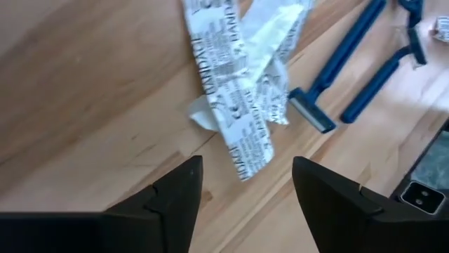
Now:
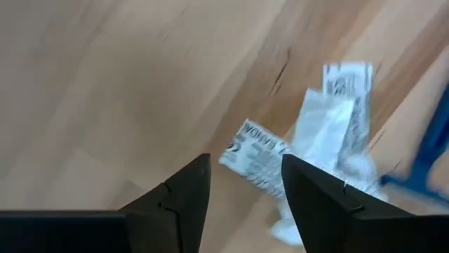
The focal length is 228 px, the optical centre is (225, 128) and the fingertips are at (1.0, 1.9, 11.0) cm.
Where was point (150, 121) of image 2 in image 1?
out of view
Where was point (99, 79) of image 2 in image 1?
out of view
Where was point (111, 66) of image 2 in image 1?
out of view
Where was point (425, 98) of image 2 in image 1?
[331, 41]
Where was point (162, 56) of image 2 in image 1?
out of view
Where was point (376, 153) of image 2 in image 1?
[291, 72]
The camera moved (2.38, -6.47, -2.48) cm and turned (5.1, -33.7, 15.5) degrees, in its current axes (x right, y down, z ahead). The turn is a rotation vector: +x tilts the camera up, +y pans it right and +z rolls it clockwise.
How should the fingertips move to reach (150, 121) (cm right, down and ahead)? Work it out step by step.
Same point in image 1: out of view, so can't triangulate
Depth by eye ≈ 12.1 cm
Right of the camera = (x − centre x) × depth / focal length = (150 − 225) × 12.1 / 228 = -4.0 cm
Down from the camera = (y − centre y) × depth / focal length = (121 − 128) × 12.1 / 228 = -0.4 cm
From the fingertips = (right, down, depth) − fingertips = (-4.0, -0.4, 12.1) − (1.0, 1.9, 11.0) = (-5.0, -2.3, 1.1) cm
Between the fingers? no
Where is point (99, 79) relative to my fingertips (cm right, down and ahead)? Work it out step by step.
Same point in image 1: out of view, so can't triangulate
Depth by eye ≈ 11.6 cm
Right of the camera = (x − centre x) × depth / focal length = (99 − 225) × 11.6 / 228 = -6.4 cm
Down from the camera = (y − centre y) × depth / focal length = (79 − 128) × 11.6 / 228 = -2.5 cm
From the fingertips = (right, down, depth) − fingertips = (-6.4, -2.5, 11.6) − (1.0, 1.9, 11.0) = (-7.4, -4.4, 0.6) cm
Between the fingers? no
